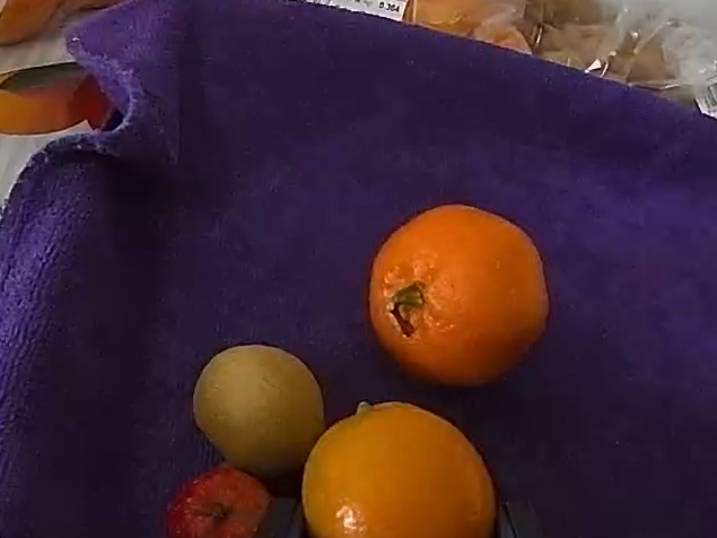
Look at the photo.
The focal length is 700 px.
Input: Which side edge of the image is the small red fruit at x=215, y=518 close to, right or left?
Output: Left.
Input: Moving sideways at a steady speed, the purple towel at x=635, y=192 would exit the picture quickest by heading which way, left or right?
Output: Right.
Input: Would a robot be mistaken if it reported that the orange at x=398, y=501 appears left of the yellow-green round fruit at x=259, y=392 in the camera image?
Output: Yes.
Input: If you covered the half of the photo that doesn't show the part of the purple towel at x=635, y=192, which half would stay visible, left or right?
Output: Right.
Input: If this image were mirrored left-to-right, would the yellow-green round fruit at x=259, y=392 then be to the right or left of the orange at x=398, y=501?
Output: Right.
